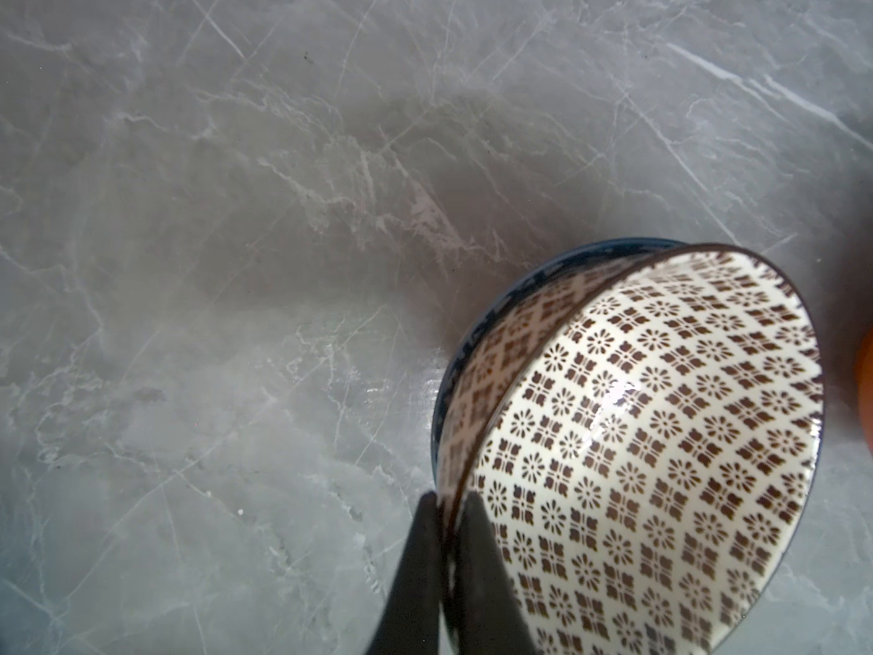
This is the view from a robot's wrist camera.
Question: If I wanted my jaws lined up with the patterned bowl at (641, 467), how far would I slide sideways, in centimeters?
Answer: 7.1 centimeters to the right.

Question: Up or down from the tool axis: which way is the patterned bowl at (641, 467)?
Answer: Down.

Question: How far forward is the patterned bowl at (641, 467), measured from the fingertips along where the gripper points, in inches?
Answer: Roughly 1.9 inches.

